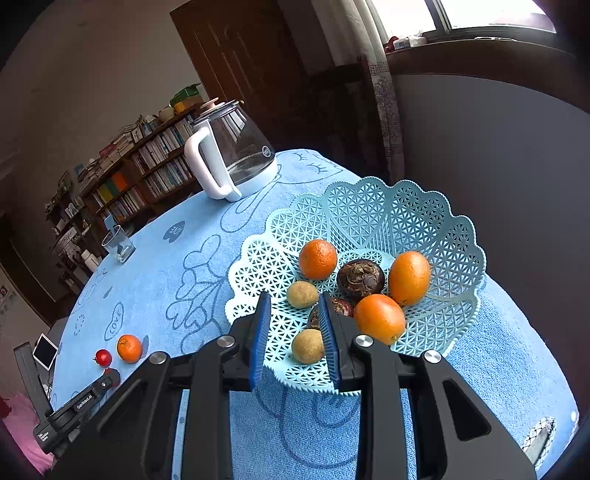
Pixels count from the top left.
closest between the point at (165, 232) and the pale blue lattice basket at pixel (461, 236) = pale blue lattice basket at pixel (461, 236)
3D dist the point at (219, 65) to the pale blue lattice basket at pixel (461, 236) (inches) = 76.6
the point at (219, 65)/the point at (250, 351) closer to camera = point at (250, 351)
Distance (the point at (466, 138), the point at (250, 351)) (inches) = 31.8
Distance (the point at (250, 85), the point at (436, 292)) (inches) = 73.7
